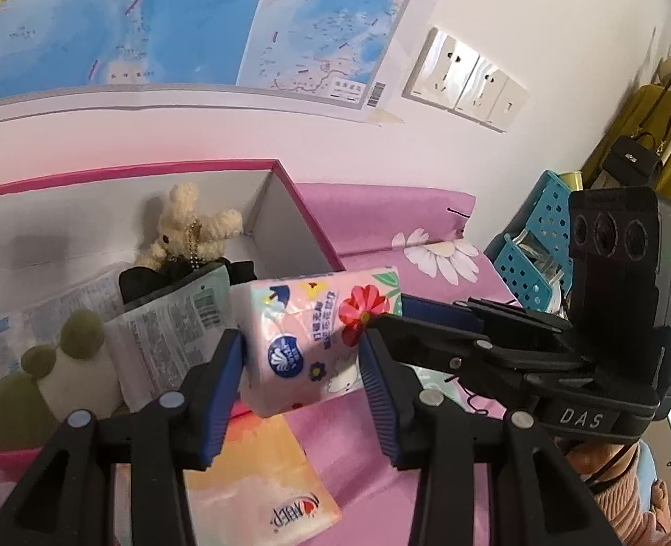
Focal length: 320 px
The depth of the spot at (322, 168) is 33.7 centimetres.
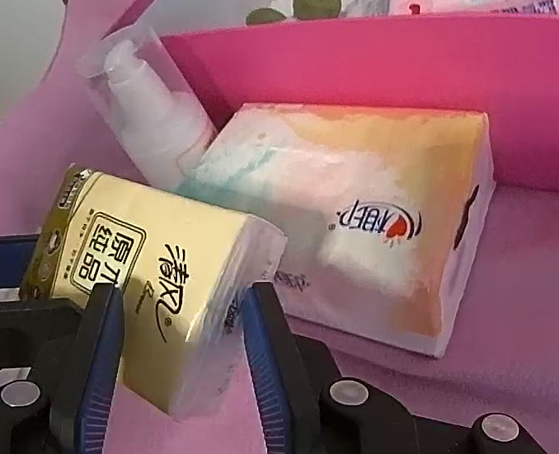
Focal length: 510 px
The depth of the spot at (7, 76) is 105.0 centimetres.
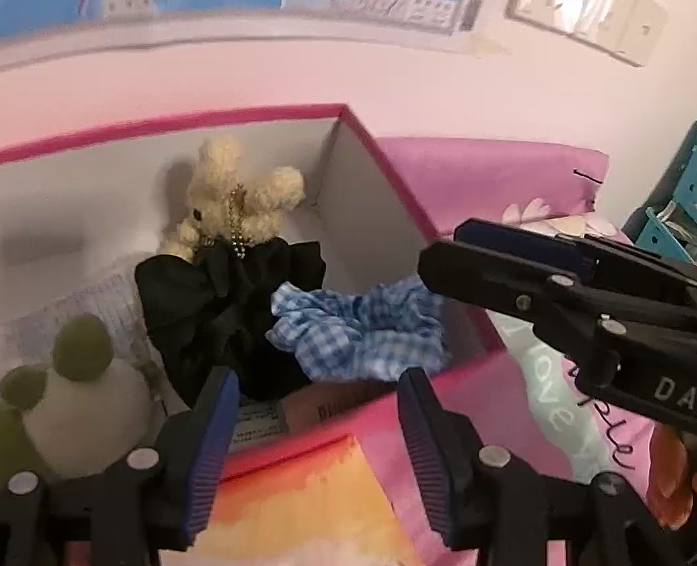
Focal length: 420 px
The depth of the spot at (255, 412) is 20.6 centimetres.
